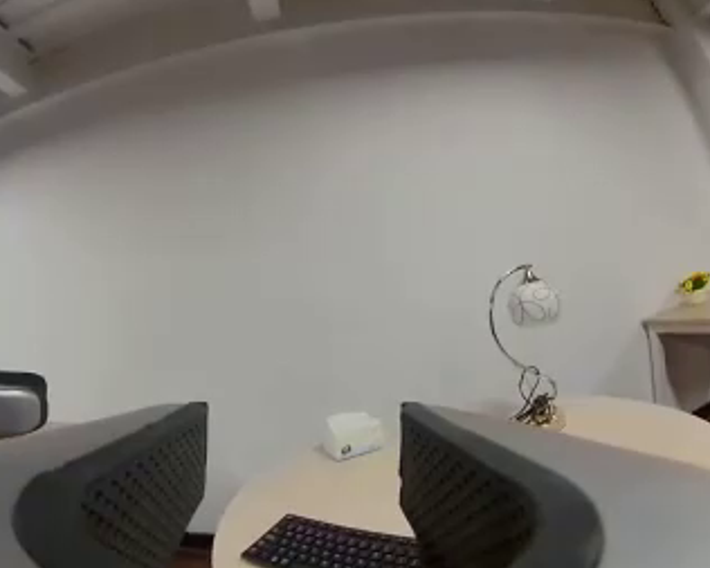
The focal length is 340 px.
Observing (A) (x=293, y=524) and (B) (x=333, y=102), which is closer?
(A) (x=293, y=524)

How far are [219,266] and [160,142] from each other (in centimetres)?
75.3

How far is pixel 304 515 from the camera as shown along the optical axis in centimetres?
59.2

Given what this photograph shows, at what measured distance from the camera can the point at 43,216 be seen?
139.4 centimetres

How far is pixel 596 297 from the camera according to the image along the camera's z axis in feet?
5.28

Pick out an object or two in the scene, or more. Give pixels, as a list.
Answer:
- keyboard [342,557]

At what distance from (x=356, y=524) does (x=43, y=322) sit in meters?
1.84

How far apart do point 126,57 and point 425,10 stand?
174.8 cm

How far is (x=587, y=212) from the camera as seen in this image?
1630 millimetres

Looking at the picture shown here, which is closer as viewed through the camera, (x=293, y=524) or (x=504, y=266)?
(x=293, y=524)

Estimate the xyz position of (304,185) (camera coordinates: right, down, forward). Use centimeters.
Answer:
(-23.1, -46.0, 151.9)

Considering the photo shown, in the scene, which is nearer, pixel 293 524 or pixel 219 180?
pixel 293 524

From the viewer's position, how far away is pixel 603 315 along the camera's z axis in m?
1.61

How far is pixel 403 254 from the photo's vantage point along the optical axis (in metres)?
1.54

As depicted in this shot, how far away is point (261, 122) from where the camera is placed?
1518 millimetres

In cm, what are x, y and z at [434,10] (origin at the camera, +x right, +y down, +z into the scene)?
(50.1, -149.4, 152.1)

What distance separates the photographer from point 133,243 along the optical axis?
4.714 feet

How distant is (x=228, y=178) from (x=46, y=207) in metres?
1.13
